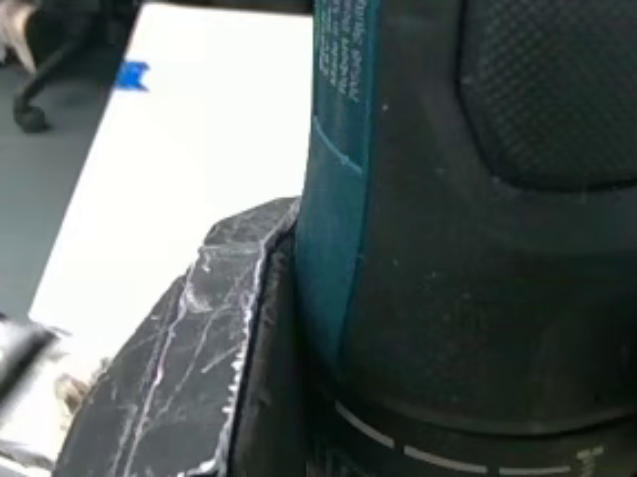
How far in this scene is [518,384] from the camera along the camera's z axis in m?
0.074

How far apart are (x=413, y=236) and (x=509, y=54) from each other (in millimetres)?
17

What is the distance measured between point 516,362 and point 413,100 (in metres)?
0.024

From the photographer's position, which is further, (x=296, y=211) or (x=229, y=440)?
(x=296, y=211)

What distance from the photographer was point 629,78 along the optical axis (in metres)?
0.062

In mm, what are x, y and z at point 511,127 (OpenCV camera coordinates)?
(14, -8, 63)

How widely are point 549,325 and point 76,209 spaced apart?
16.54 inches

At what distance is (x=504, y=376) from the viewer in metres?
0.073

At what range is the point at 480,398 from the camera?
2.93 inches

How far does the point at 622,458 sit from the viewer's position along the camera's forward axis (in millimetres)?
82

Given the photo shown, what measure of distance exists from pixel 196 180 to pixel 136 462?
441 mm

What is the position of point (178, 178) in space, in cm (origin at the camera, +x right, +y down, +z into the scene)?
(-7.6, -3.4, 49.8)

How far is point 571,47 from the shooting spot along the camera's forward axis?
6.0 centimetres

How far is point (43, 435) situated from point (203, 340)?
0.206 meters

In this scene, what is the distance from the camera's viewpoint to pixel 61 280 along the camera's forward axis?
1.394 feet

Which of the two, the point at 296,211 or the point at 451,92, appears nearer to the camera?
the point at 451,92

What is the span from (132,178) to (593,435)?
436 mm

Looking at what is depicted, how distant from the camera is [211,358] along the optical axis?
0.067m

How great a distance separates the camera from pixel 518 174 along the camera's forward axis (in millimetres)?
64

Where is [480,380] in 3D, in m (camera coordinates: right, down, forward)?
(0.014, 0.012, 0.074)
